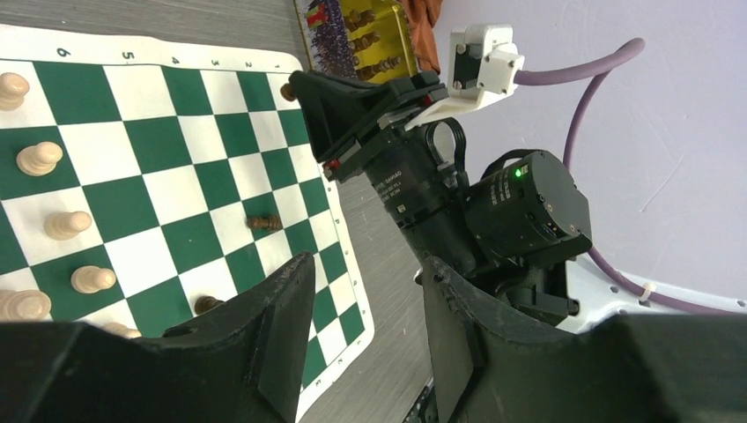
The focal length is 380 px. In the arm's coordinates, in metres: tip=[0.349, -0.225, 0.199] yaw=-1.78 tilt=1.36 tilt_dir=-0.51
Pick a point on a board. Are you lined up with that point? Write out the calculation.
Board: at (166, 116)
Going straight down, the gripper lands at: (140, 291)
Offset right in the picture ≈ -0.008 m, ignoring height (the point only appears right of the landing spot because of the viewpoint)
Offset up in the picture ≈ 0.126 m
Picture right, in the arm's axes = (cos(yaw), sin(yaw)) = (cos(-1.78), sin(-1.78)) = (-0.208, -0.978)
Picture up, in the arm's axes = (-sin(yaw), cos(yaw)) = (0.978, -0.208)
Move = offset right · picture right + offset up · picture up = -0.008 · (-0.208, -0.978) + 0.126 · (0.978, -0.208) = (0.125, -0.018) m
New position = tip + move = (0.349, -0.225) + (0.125, -0.018) = (0.474, -0.243) m
Distance to move = √(0.125² + (-0.018)²) = 0.126 m
Lined up (within 0.02 m)? 0.126 ≥ 0.02, so no
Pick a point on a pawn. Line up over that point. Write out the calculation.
Pawn: at (92, 278)
Going straight down, the gripper lands at: (140, 291)
Offset right in the picture ≈ -0.034 m
Offset up in the picture ≈ 0.002 m
Picture right, in the arm's axes = (cos(yaw), sin(yaw)) = (cos(-1.78), sin(-1.78)) = (-0.208, -0.978)
Picture up, in the arm's axes = (-sin(yaw), cos(yaw)) = (0.978, -0.208)
Move = offset right · picture right + offset up · picture up = -0.034 · (-0.208, -0.978) + 0.002 · (0.978, -0.208) = (0.009, 0.033) m
New position = tip + move = (0.349, -0.225) + (0.009, 0.033) = (0.358, -0.192) m
Distance to move = √(0.009² + 0.033²) = 0.034 m
Lined up already (within 0.02 m)? 0.034 ≥ 0.02, so no
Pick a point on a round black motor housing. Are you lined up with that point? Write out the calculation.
Round black motor housing: at (528, 206)
Going straight down, the gripper lands at: (140, 291)
Offset right in the picture ≈ 0.098 m
Offset up in the picture ≈ 0.042 m
Picture right, in the arm's axes = (cos(yaw), sin(yaw)) = (cos(-1.78), sin(-1.78)) = (-0.208, -0.978)
Picture up, in the arm's axes = (-sin(yaw), cos(yaw)) = (0.978, -0.208)
Move = offset right · picture right + offset up · picture up = 0.098 · (-0.208, -0.978) + 0.042 · (0.978, -0.208) = (0.021, -0.105) m
New position = tip + move = (0.349, -0.225) + (0.021, -0.105) = (0.370, -0.330) m
Distance to move = √(0.021² + (-0.105)²) = 0.107 m
Lined up (within 0.02 m)? 0.107 ≥ 0.02, so no
